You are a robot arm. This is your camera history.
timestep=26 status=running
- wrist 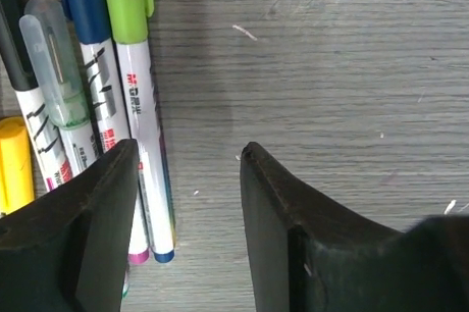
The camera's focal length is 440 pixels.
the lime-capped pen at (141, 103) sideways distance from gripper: left 15 mm
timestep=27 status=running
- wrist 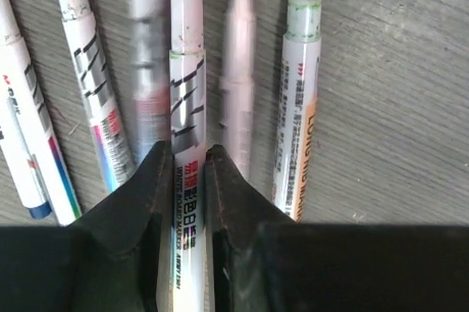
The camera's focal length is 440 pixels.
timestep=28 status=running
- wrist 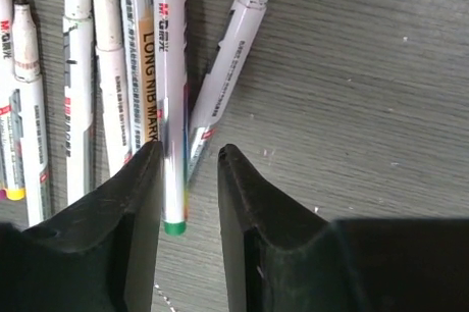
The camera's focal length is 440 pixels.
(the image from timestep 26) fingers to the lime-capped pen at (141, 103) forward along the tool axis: 12 mm
